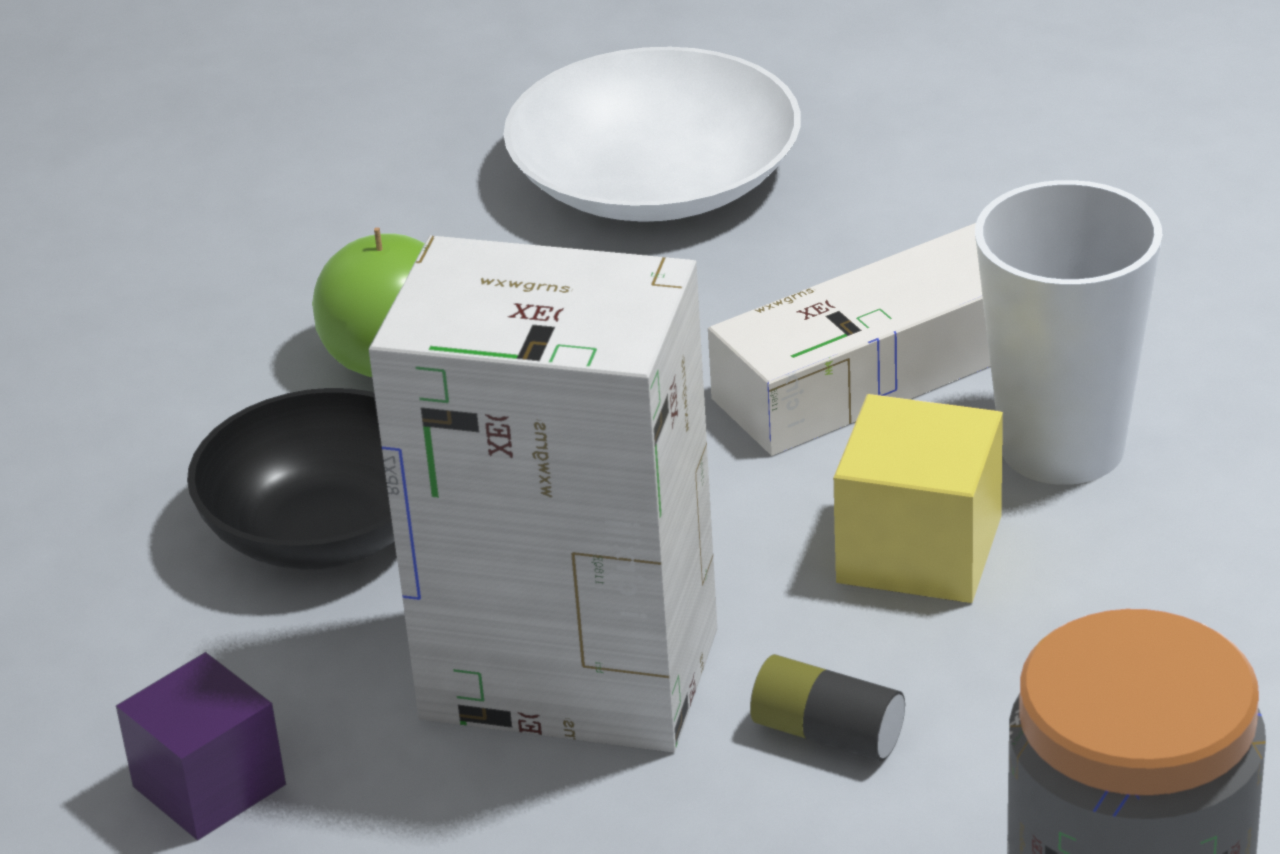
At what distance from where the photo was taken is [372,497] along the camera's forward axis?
127.3 cm

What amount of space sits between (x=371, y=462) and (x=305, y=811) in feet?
0.626

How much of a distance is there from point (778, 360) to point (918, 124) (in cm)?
24.5

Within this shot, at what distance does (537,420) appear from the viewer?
1071mm

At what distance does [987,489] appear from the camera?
1204 millimetres

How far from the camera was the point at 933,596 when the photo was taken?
3.968 feet

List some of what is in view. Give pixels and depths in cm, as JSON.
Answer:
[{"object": "bowl", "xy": [297, 480], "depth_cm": 128.4}, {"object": "cup", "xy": [1066, 325], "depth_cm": 120.3}]

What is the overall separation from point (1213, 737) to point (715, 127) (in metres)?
0.577

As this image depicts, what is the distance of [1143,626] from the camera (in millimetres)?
1006

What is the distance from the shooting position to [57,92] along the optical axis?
154.7cm

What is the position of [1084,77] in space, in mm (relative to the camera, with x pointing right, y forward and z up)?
(209, 1502, 165)

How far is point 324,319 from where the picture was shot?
4.325 ft

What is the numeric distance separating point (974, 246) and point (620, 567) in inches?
11.72

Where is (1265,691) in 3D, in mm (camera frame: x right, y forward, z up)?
(227, 1159, -96)

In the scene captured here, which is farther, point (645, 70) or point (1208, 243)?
point (645, 70)

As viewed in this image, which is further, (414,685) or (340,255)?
(340,255)

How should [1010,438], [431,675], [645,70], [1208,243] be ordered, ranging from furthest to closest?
[645,70] → [1208,243] → [1010,438] → [431,675]

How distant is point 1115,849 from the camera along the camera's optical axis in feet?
3.203
